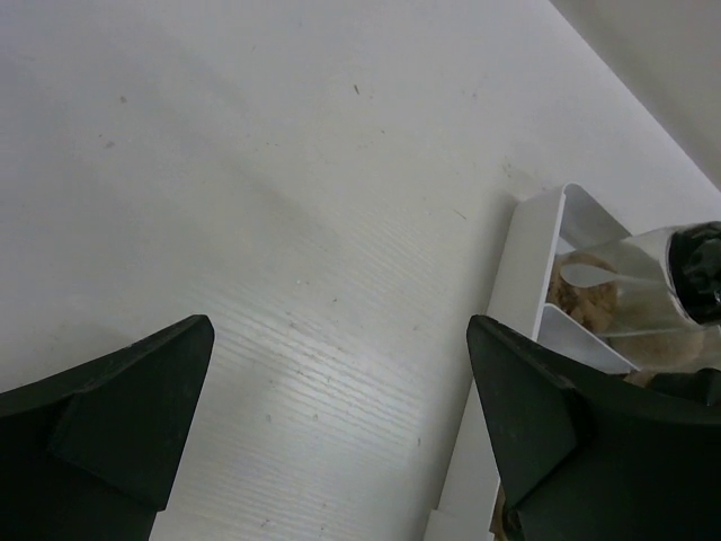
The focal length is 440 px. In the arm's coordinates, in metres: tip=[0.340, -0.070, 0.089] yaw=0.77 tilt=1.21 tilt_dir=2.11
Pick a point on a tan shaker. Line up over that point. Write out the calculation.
Tan shaker: pixel (648, 276)
Spot straight below the gripper: (261, 347)
Gap right in the picture ≈ 0.203 m
Gap up in the picture ≈ 0.043 m
Picture right, in the arm's axes = (cos(yaw), sin(yaw)) = (cos(0.77), sin(0.77)) = (0.718, 0.696)
Picture up, in the arm's axes = (-sin(yaw), cos(yaw)) = (-0.696, 0.718)
Move = gap right × picture right + gap up × picture up = 0.203 × (0.718, 0.696) + 0.043 × (-0.696, 0.718) = (0.116, 0.172) m
Target = tip + move = (0.340, -0.070) + (0.116, 0.172) = (0.456, 0.102) m
Distance to move = √(0.116² + 0.172²) = 0.207 m
Lined up already (within 0.02 m)? 0.207 ≥ 0.02, so no
